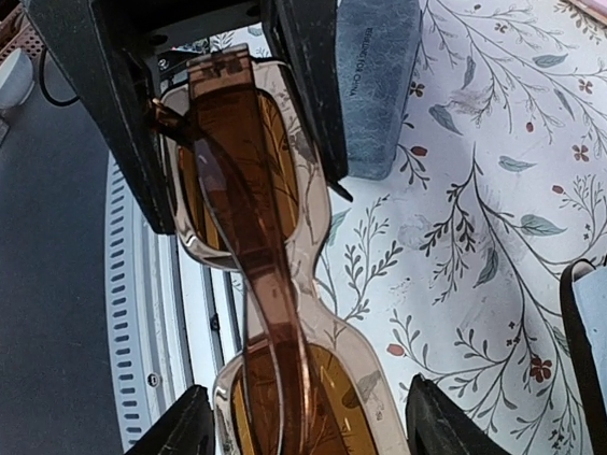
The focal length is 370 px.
Query: The surface at (539,157) to the surface at (283,452), how far? Give it in inches.
Result: 9 inches.
Query: The surface at (16,59) is how far from the camera? Give it in inches.
Result: 18 inches.
Query: What's the camera's distance to the surface at (19,181)? Give it in inches.
Result: 16 inches.
Query: Camera-to-surface at (259,272) range? Give it in inches.
Result: 3 inches.
Query: How do the surface at (254,245) and the surface at (539,157) compare, which is closer to the camera?
Result: The surface at (254,245).
